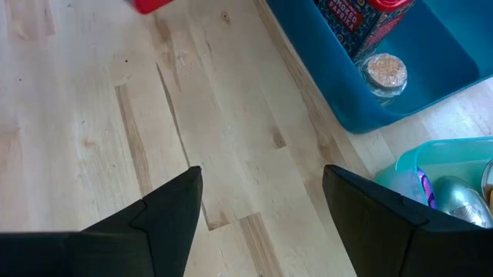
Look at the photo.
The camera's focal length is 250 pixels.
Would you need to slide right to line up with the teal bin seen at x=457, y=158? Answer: yes
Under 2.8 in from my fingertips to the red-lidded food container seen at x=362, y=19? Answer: no
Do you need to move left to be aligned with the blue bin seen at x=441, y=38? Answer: no
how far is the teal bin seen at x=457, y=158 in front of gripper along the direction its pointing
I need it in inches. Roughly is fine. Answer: 4 in
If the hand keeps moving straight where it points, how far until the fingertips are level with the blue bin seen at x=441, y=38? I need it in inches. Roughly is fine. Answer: 8 in
